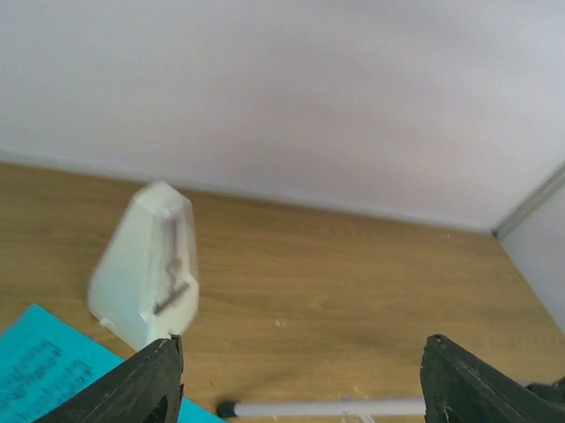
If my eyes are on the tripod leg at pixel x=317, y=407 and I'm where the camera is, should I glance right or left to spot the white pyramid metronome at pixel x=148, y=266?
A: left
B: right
A: left
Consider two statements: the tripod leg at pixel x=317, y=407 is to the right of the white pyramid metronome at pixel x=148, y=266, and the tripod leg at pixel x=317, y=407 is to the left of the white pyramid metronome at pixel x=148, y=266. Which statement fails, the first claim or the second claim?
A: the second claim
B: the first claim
A: the second claim
